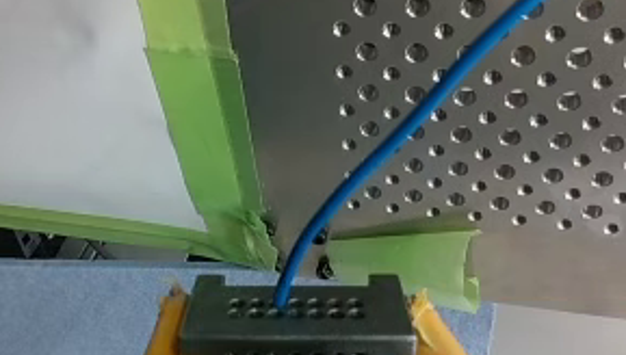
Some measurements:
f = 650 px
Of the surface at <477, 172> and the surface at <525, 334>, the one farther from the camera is the surface at <525, 334>.
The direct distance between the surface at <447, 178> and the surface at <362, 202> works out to 47 mm.
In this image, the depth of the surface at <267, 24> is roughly 281 mm.
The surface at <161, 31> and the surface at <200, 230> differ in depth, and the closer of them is the surface at <161, 31>.
